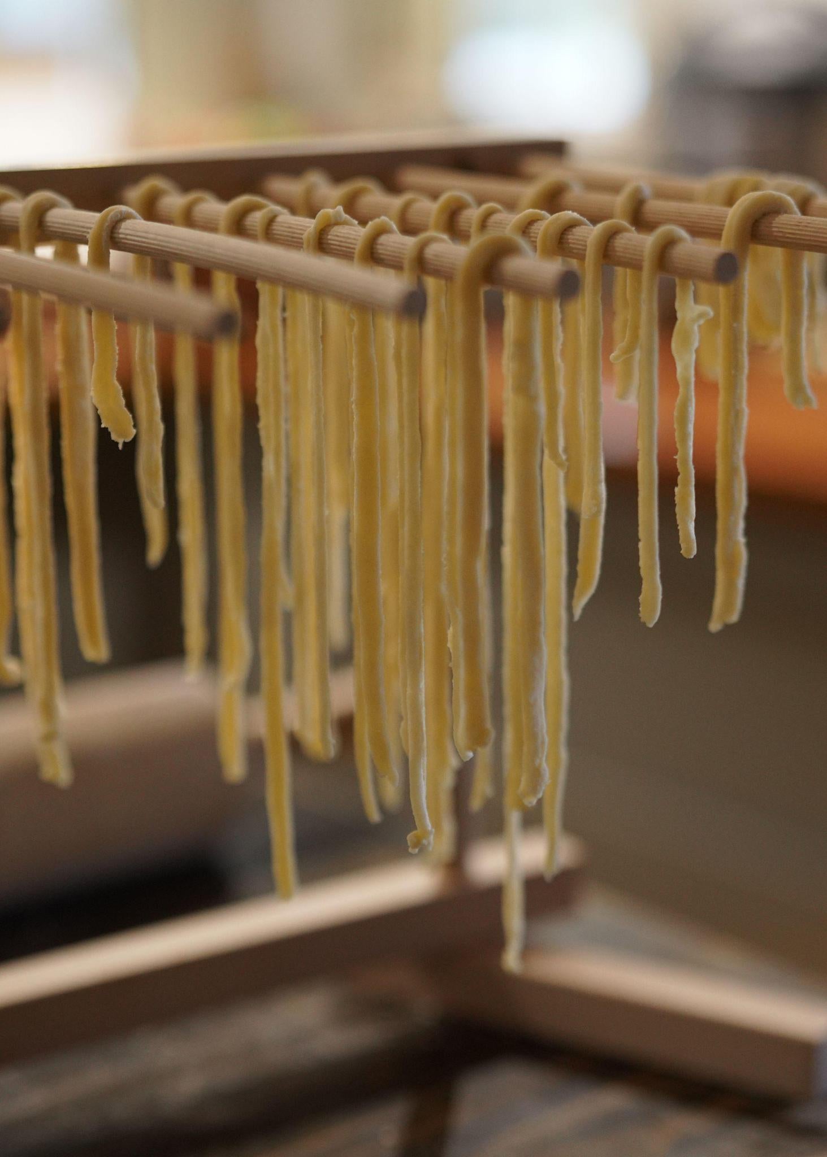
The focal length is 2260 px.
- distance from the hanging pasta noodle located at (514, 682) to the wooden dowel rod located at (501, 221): 0.134 m
